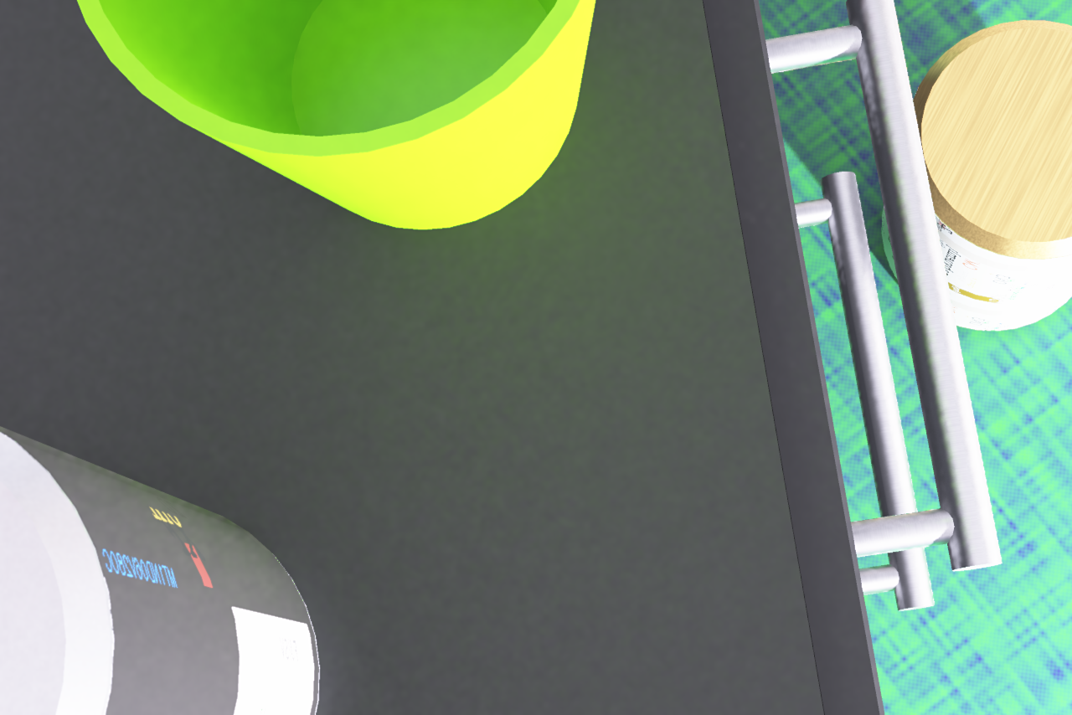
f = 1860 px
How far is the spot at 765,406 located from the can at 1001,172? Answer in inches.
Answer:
9.3 inches.
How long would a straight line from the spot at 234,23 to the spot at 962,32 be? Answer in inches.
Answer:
15.8 inches.
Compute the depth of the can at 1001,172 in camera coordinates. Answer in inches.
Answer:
21.6 inches.
